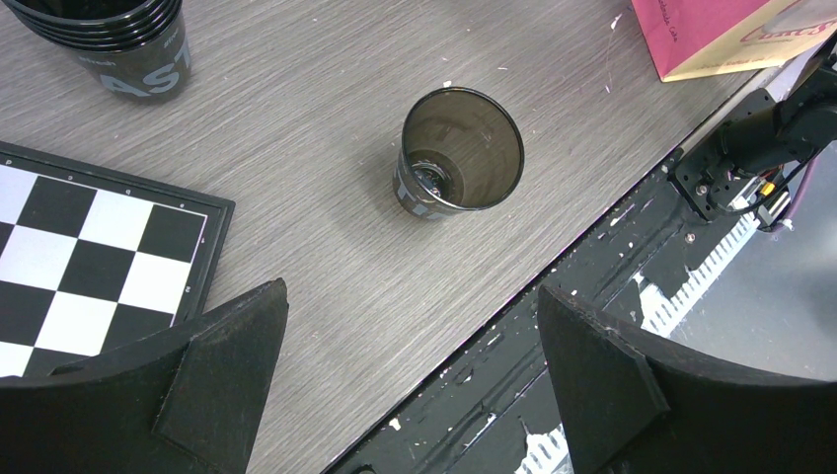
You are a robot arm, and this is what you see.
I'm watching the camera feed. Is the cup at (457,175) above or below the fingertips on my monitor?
above

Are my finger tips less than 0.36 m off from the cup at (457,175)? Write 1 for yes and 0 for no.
1

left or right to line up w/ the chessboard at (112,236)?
left

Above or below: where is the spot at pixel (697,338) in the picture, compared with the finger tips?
below

